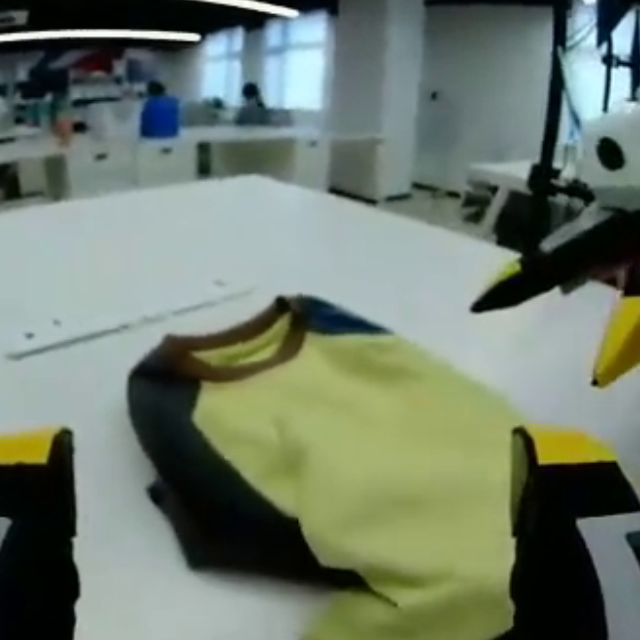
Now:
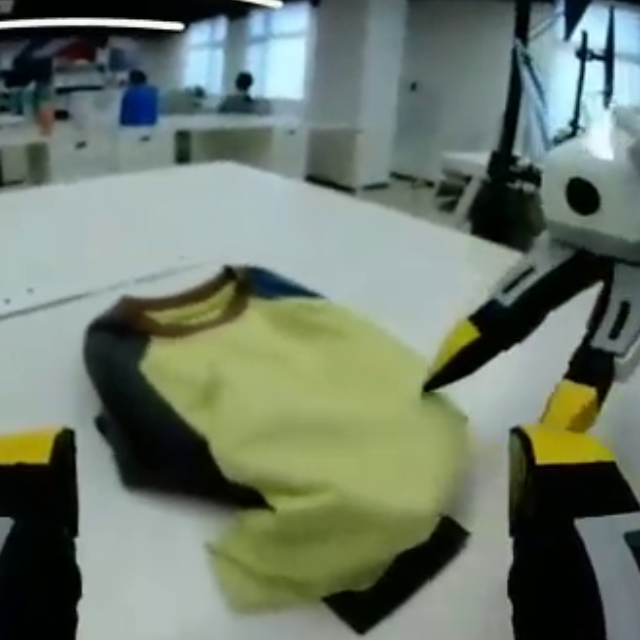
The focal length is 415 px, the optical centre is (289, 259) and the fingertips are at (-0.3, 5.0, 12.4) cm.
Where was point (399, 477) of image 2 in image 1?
[496, 540]
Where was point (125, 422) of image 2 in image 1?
[182, 488]
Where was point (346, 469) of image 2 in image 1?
[437, 534]
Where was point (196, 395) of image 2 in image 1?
[258, 451]
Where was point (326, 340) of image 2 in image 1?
[398, 383]
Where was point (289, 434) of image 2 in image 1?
[369, 496]
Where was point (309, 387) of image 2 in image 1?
[384, 439]
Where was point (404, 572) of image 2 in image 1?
out of view
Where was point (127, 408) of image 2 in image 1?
[183, 470]
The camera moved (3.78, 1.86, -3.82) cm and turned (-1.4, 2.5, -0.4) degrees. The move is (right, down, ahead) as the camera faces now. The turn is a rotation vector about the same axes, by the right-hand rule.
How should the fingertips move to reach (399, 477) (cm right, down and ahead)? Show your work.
Match in image 1: (496, 540)
Lens distortion: too large to triangulate
Estimated depth: about 17.5 cm
Right of the camera: about 5.2 cm
Down from the camera: about 10.5 cm
From the fingertips = (right, down, depth) - fingertips = (5.2, 10.5, 17.5) - (-0.3, 5.0, 12.4) = (5.5, 5.5, 5.1) cm
Between the fingers? no
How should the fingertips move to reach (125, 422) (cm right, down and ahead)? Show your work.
Match in image 1: (182, 488)
Lens distortion: too large to triangulate
Estimated depth: about 22.3 cm
Right of the camera: about -9.9 cm
Down from the camera: about 9.8 cm
From the fingertips = (right, down, depth) - fingertips = (-9.9, 9.8, 22.3) - (-0.3, 5.0, 12.4) = (-9.6, 4.8, 9.9) cm
Between the fingers? no
